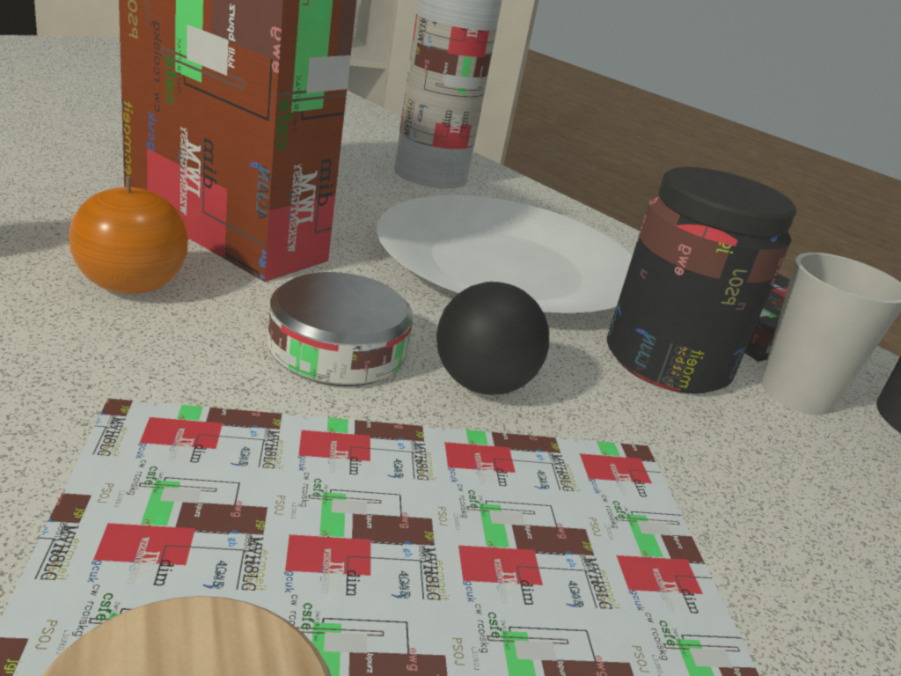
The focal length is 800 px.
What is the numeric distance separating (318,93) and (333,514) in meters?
0.283

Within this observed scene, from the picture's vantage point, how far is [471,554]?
361 millimetres

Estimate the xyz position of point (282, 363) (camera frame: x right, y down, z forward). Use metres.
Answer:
(-0.097, 0.014, 0.459)

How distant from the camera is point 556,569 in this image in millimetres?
363

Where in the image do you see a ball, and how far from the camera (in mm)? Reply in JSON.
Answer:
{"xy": [493, 338], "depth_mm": 437}

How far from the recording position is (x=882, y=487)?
1.533 feet

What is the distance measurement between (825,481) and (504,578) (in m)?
0.224

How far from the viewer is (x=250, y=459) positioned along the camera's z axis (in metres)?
0.391

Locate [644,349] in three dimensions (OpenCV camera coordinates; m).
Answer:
(0.125, 0.008, 0.512)

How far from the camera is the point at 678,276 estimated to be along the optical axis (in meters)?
0.483

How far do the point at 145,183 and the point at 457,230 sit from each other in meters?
0.250

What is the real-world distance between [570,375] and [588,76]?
5377 mm

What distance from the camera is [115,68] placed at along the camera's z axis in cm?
95.3

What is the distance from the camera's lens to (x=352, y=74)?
6.415 ft

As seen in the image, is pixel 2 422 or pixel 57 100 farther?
pixel 57 100

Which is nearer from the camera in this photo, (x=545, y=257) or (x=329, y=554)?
(x=329, y=554)

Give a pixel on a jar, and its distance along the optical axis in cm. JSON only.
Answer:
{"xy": [699, 278], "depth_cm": 47.7}

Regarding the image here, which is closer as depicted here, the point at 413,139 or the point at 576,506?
the point at 576,506

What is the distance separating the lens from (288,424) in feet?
1.377
